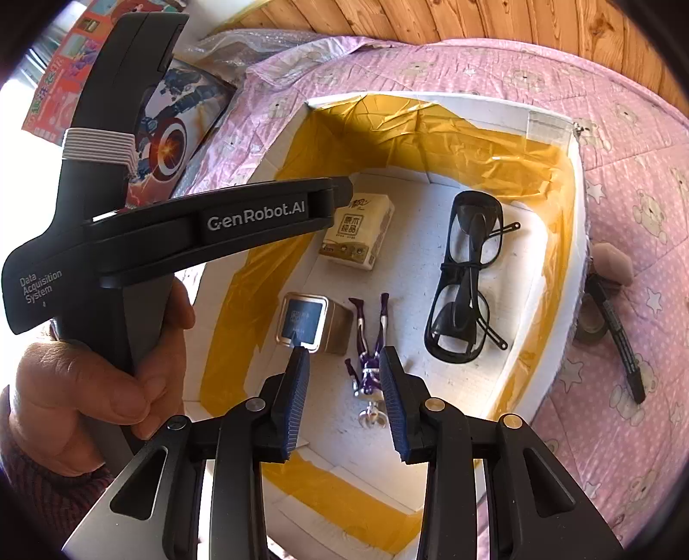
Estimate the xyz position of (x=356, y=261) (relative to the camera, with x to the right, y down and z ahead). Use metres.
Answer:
(0.014, -0.022, 0.242)

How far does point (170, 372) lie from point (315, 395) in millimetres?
172

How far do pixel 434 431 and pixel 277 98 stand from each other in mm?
593

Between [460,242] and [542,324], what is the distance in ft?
0.346

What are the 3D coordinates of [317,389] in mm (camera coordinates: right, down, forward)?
(-24, 103, 248)

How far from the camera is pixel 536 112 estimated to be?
0.103 m

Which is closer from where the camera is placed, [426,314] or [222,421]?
[222,421]

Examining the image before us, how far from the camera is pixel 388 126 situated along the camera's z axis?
195mm

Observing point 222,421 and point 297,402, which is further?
point 297,402

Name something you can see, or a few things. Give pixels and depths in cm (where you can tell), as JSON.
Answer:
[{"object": "tissue pack", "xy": [358, 235], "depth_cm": 24.5}, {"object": "black pen", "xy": [620, 340]}, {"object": "white yellow-taped foam box", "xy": [575, 207]}]

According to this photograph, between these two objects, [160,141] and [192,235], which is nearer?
[192,235]

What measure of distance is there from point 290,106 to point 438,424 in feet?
1.775

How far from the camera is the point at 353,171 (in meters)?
0.289

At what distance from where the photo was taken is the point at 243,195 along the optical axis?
0.232ft

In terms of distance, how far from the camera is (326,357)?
253mm

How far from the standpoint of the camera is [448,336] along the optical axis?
0.190 metres

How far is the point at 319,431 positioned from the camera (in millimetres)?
233

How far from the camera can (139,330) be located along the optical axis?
0.262 feet
